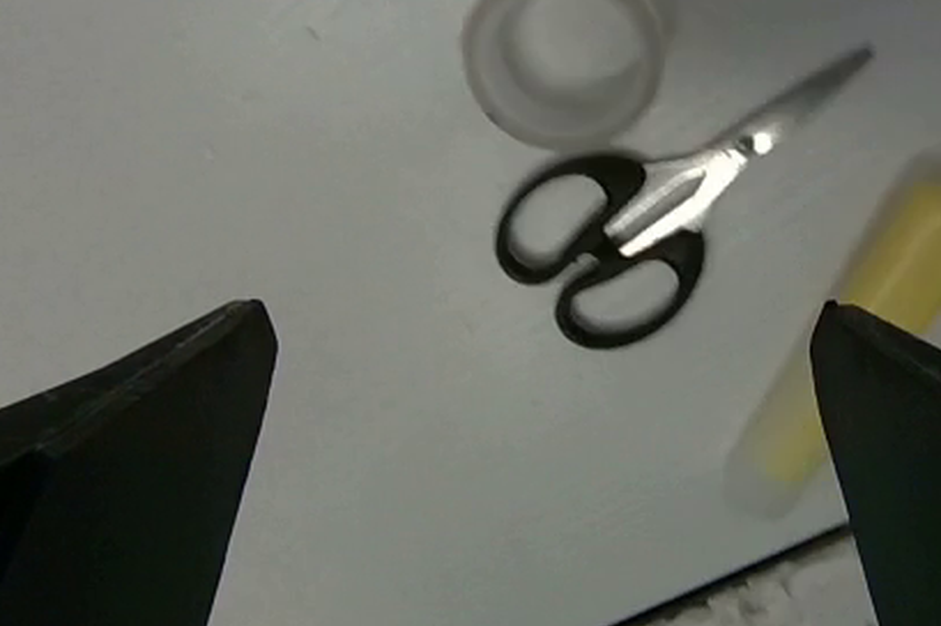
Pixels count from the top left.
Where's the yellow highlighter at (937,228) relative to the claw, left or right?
right
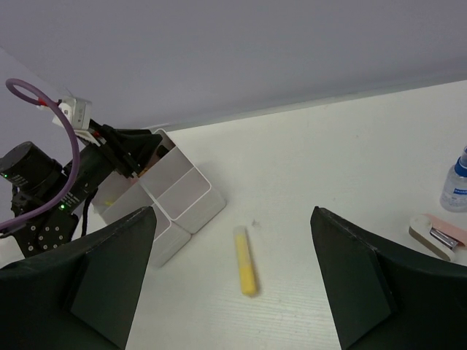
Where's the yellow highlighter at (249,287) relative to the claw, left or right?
right
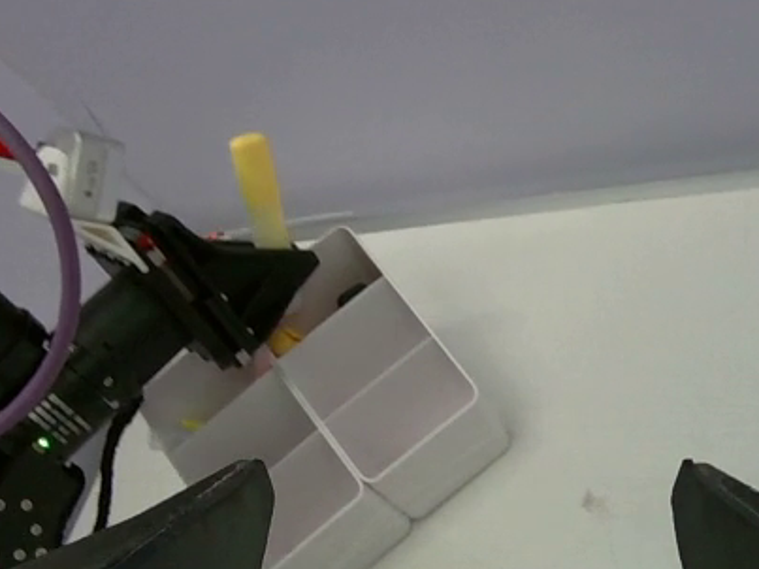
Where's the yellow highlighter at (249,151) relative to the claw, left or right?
left
